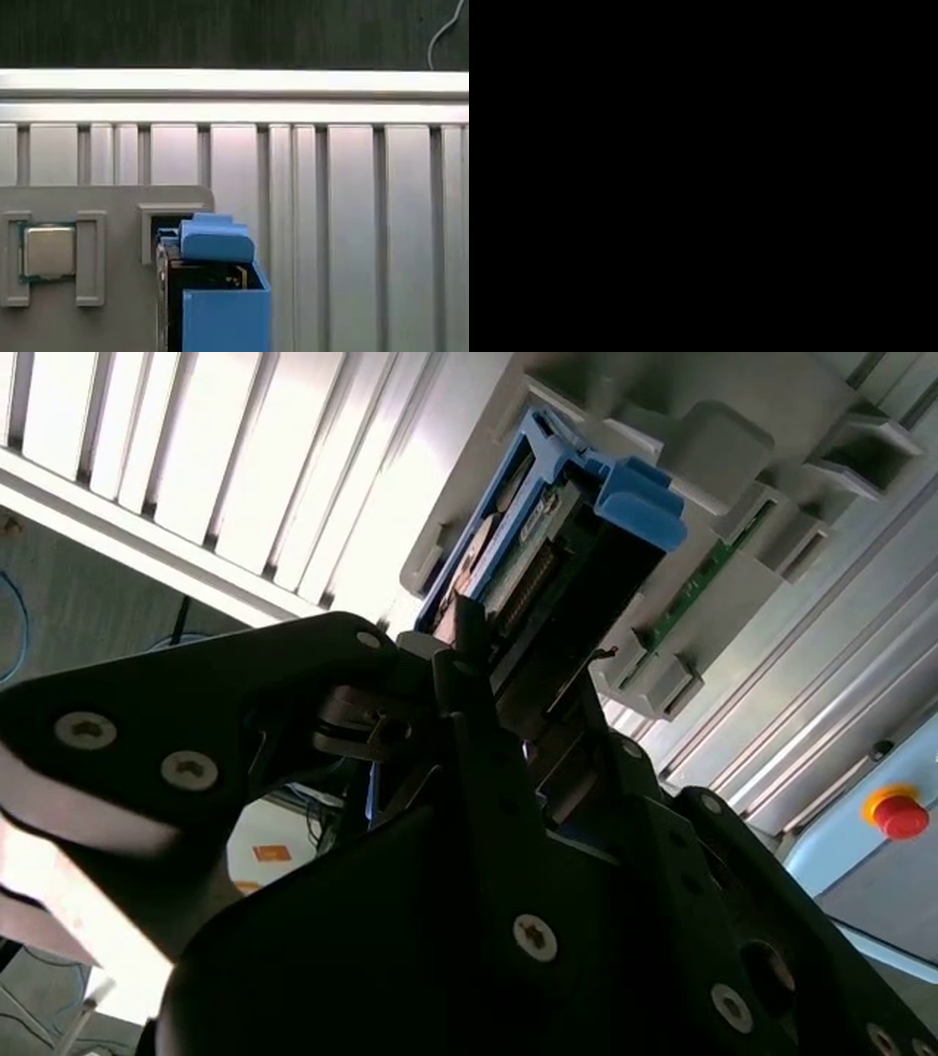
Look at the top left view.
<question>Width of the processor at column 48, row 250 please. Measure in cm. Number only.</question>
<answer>3.2</answer>
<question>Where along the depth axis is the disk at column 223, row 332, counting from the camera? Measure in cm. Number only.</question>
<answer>12.1</answer>
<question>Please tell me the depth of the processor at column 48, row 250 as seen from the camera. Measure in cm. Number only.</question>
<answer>35.3</answer>
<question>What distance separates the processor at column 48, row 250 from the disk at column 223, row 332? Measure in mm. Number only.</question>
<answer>248</answer>
